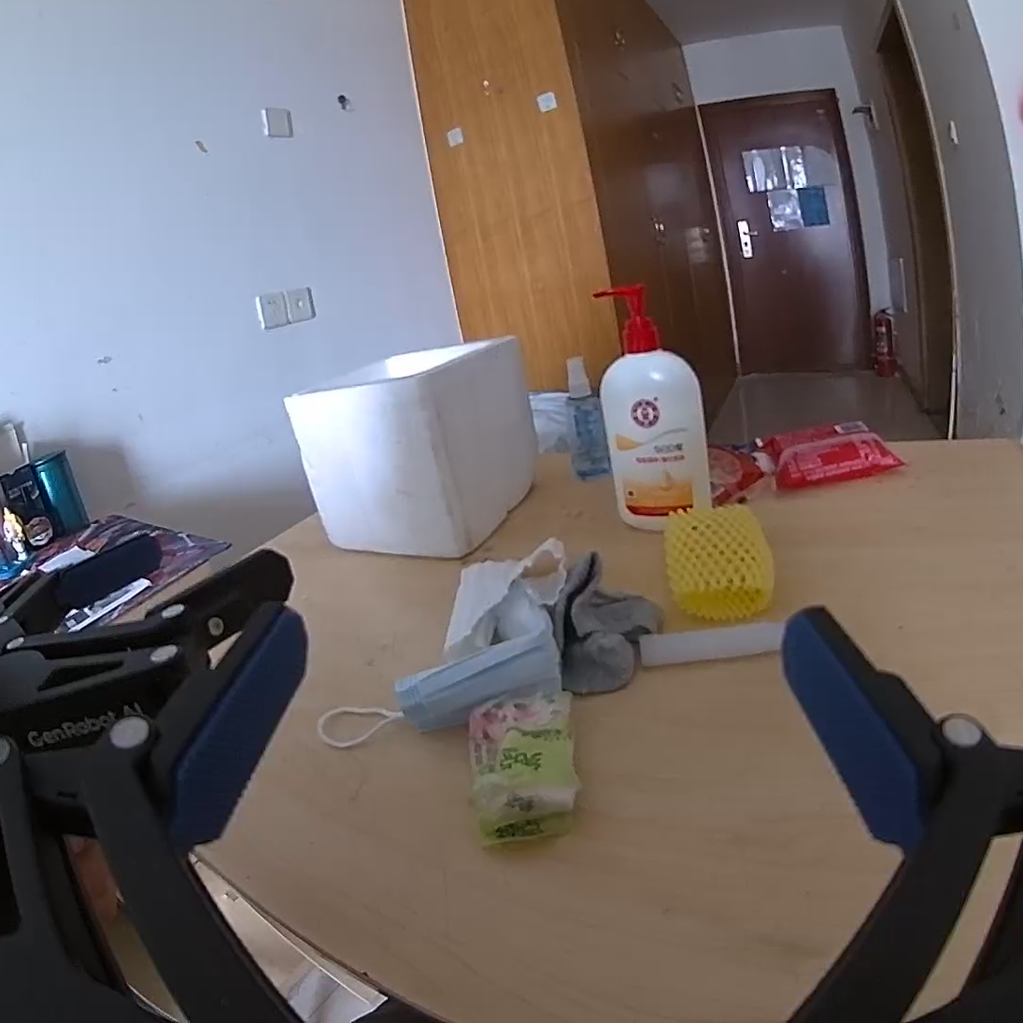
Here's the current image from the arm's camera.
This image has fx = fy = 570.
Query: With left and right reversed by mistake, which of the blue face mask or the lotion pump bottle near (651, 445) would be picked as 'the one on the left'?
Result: the lotion pump bottle
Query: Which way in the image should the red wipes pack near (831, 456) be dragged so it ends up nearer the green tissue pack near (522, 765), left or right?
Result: left
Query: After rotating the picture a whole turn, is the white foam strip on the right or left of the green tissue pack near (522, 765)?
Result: right
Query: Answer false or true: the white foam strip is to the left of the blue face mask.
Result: false
